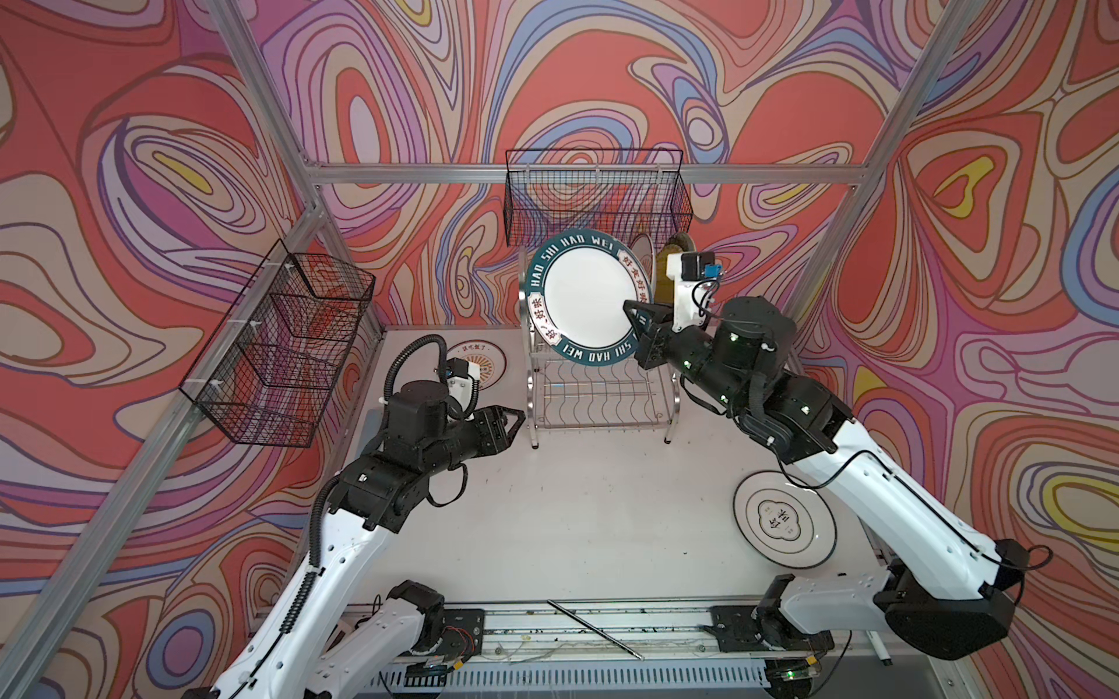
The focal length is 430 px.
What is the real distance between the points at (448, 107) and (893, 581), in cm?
103.1
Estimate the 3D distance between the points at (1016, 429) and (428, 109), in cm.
113.2
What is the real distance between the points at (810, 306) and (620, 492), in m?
0.74
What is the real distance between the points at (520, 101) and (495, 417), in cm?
62.6
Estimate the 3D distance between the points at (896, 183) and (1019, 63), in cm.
24.7
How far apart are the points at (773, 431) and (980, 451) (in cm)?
53.2
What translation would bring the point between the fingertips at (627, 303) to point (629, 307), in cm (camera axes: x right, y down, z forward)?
0.2, 0.8, -1.0
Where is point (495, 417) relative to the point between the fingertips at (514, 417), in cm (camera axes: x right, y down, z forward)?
-1.9, -0.8, -8.0
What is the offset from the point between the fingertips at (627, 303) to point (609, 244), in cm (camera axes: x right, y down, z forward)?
-2.9, -7.2, -3.4
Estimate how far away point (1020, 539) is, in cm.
62.8
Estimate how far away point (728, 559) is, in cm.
84.5
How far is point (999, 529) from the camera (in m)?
0.66
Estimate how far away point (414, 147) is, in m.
0.89
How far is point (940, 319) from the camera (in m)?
0.75
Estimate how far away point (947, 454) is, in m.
0.74
